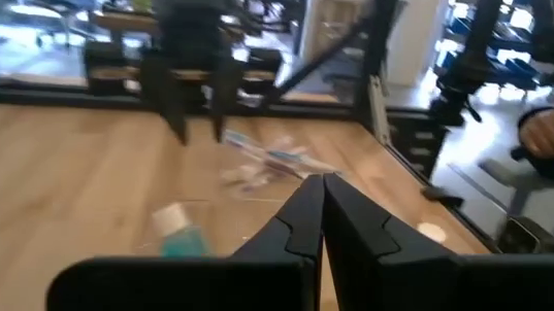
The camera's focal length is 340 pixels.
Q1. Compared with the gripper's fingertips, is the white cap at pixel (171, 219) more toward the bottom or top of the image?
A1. bottom

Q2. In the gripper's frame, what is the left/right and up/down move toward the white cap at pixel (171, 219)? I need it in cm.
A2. left: 14.7 centimetres; down: 16.6 centimetres

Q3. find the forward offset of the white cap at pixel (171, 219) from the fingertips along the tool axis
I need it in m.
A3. approximately 0.216 metres

